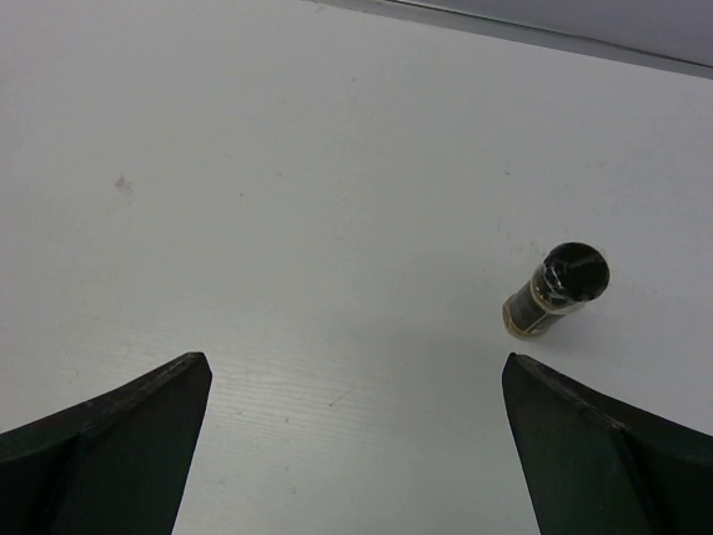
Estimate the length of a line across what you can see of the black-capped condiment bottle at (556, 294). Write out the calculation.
True size ~ 3.8 cm
Edges: (538, 266), (568, 313)
Size in pixels = sqrt((568 - 538)**2 + (313 - 266)**2) = 56 px
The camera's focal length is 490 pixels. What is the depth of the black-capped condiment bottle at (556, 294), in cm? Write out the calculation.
Distance from the camera = focal length * true size / size in pixels = 490 * 3.8 / 56 = 33.2 cm
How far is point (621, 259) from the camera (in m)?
0.43
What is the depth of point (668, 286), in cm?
42.1
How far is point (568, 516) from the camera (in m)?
0.10
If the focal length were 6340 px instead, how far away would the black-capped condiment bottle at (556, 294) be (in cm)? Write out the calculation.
Distance from the camera = focal length * true size / size in pixels = 6340 * 3.8 / 56 = 430.2 cm
